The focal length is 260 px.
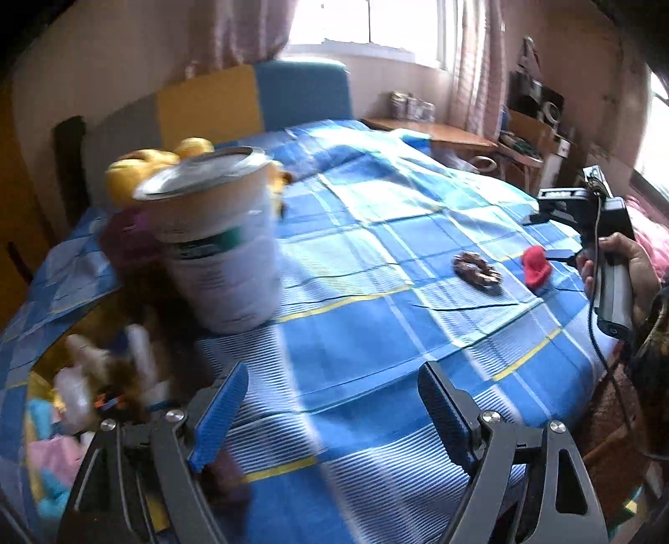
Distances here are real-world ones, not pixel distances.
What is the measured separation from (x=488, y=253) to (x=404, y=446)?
1.088 ft

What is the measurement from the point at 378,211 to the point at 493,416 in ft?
1.374

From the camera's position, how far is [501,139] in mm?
1205

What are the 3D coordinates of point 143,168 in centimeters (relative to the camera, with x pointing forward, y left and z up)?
(20.9, 21.5, 14.2)

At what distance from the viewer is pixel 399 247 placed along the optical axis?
37.1 centimetres

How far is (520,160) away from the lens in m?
1.169

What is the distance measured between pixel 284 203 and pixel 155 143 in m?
0.686

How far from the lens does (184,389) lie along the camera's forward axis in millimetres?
176

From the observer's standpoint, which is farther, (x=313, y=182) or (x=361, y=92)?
(x=361, y=92)

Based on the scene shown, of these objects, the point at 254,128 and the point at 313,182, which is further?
the point at 254,128

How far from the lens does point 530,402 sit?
7.20 inches

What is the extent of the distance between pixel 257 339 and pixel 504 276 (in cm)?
35.2

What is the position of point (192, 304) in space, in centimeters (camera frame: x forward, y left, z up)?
(23.4, 14.1, -1.2)

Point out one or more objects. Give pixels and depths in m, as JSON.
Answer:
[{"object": "blue checked bedspread", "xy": [376, 335], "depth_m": 0.262}, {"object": "white tub", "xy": [218, 243], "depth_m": 0.187}]

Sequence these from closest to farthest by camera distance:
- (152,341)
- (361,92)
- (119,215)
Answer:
(152,341)
(119,215)
(361,92)

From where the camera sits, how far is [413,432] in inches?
7.30

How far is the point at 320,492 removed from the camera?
5.95 inches

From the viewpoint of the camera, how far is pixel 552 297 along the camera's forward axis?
28.5 centimetres
